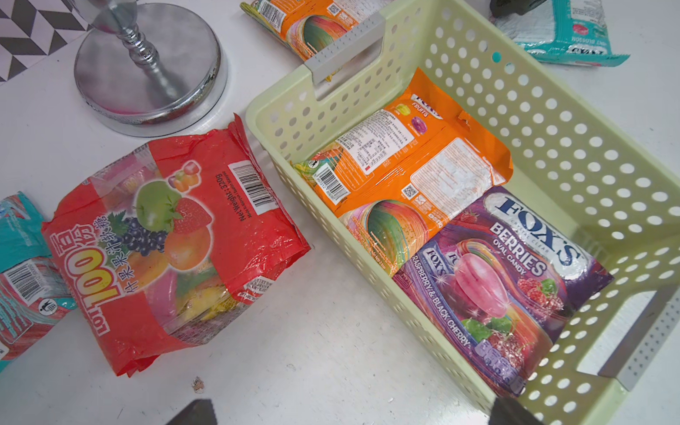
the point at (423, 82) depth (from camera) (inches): 12.0
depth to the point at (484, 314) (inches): 9.0
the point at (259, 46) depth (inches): 14.0
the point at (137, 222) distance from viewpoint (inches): 8.6
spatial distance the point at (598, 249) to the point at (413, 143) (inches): 7.6
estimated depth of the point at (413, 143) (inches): 11.1
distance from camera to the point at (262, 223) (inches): 8.8
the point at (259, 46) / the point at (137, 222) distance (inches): 9.4
